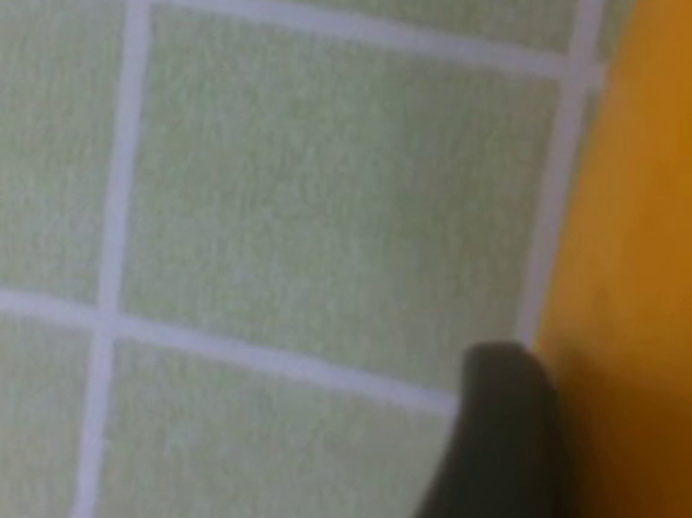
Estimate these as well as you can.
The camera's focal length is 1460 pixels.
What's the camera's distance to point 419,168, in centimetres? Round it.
18 centimetres.
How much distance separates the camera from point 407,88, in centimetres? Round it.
18 centimetres.
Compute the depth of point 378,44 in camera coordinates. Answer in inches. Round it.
7 inches.
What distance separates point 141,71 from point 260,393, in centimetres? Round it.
5 centimetres.
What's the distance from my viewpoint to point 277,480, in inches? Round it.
8 inches.
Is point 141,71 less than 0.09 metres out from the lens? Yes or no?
No.
